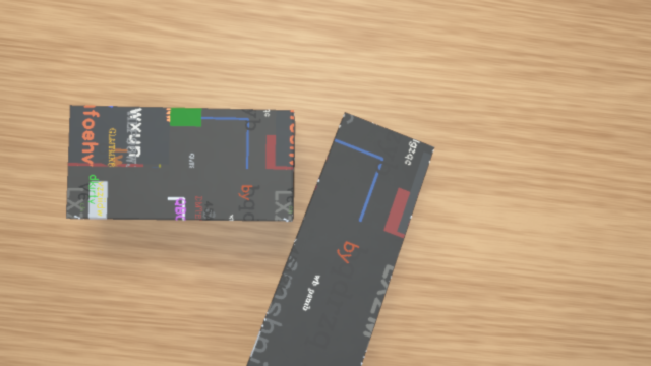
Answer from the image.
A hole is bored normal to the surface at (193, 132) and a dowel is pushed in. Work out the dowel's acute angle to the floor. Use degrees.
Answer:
90
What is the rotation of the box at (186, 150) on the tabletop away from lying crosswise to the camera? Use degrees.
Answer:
1
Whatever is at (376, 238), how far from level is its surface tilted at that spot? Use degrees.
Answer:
9
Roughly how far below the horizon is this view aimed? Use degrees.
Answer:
87
